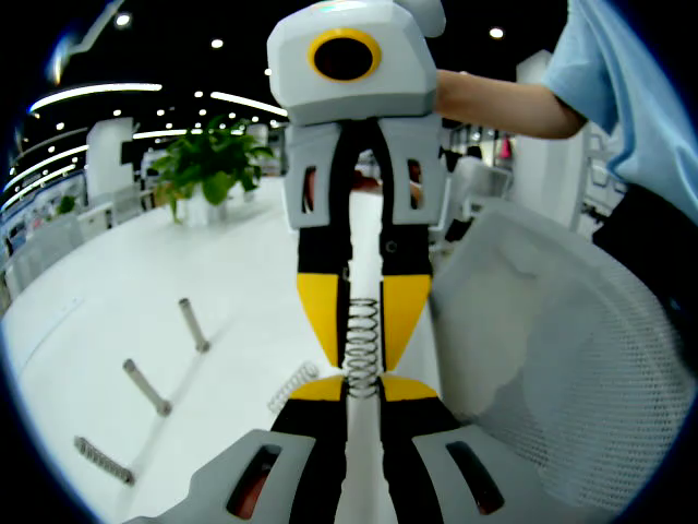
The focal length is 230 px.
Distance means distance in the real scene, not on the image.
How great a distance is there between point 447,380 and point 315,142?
22.0 cm

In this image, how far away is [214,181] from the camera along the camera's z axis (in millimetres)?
454

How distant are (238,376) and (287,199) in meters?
0.15

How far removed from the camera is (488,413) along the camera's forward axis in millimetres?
143

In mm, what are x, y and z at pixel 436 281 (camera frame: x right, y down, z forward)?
(111, 19, 307)

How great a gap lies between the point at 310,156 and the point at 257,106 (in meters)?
5.93

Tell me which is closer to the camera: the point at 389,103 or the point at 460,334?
the point at 389,103

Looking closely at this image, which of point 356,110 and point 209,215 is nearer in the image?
point 356,110

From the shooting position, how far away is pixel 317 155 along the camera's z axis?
0.11m

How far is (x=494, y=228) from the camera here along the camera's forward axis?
0.23m

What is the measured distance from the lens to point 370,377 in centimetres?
11.0

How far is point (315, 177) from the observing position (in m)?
0.11

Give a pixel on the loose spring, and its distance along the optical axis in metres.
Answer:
(286, 385), 0.155 metres

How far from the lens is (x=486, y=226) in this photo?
0.25 m

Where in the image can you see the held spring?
(360, 344)

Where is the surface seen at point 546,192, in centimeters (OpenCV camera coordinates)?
(156.3, -61.4, 134.9)

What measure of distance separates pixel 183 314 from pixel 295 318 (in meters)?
0.12

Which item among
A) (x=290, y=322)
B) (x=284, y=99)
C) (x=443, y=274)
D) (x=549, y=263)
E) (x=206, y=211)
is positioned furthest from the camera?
(x=206, y=211)

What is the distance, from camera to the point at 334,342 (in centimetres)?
10.4
